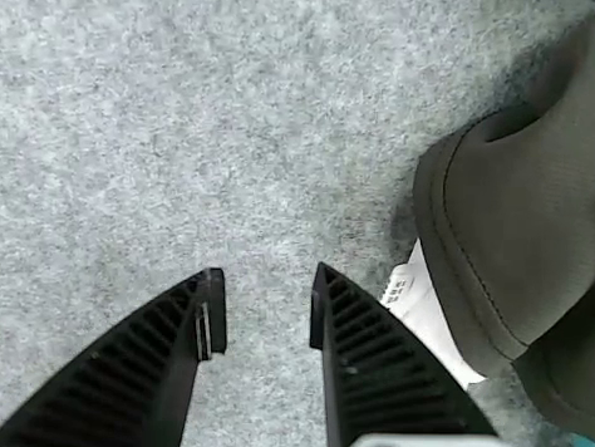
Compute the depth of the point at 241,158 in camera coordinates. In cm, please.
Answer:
~19.8 cm.
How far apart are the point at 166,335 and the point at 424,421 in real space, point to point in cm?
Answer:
~5.1 cm.
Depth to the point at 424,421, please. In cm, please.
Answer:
~9.0 cm.
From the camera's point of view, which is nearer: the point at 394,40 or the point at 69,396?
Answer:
The point at 69,396.
